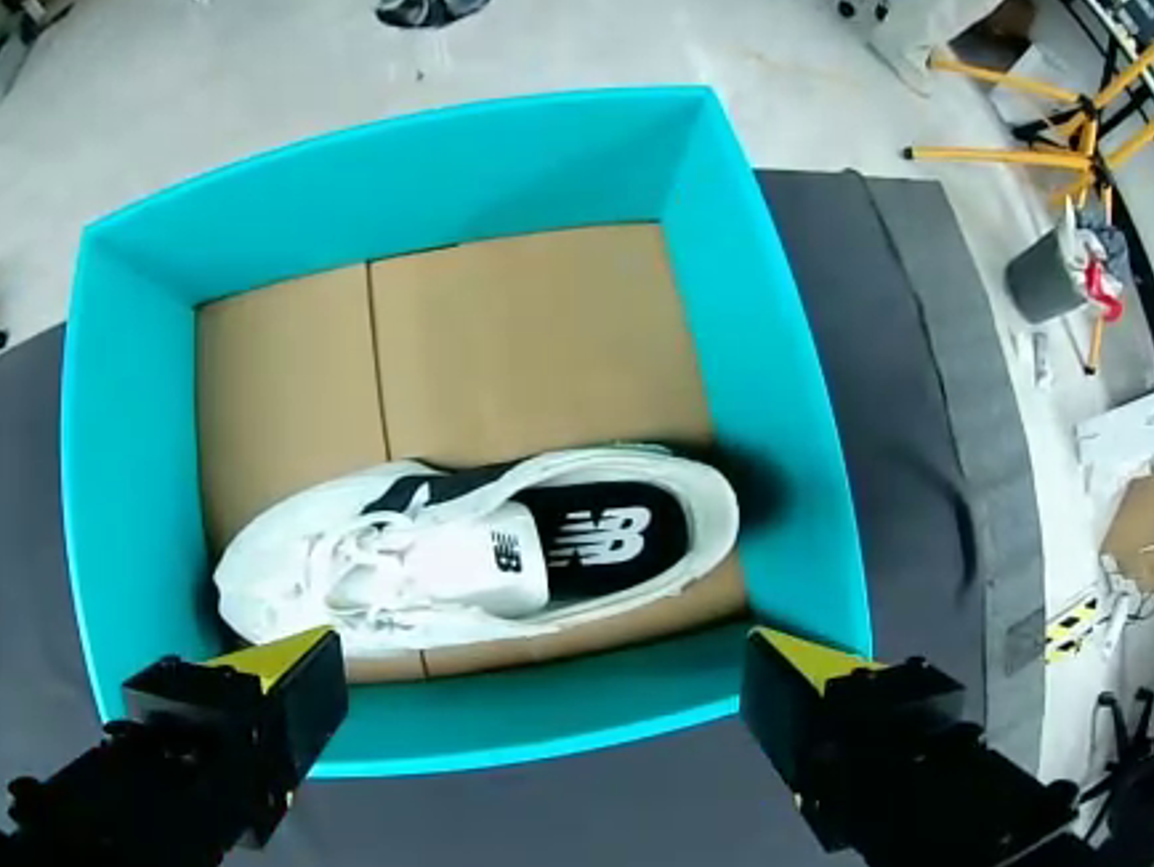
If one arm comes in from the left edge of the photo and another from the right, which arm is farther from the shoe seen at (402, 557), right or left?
right
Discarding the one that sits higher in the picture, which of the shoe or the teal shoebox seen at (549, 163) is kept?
the shoe
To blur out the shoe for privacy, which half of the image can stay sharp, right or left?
right
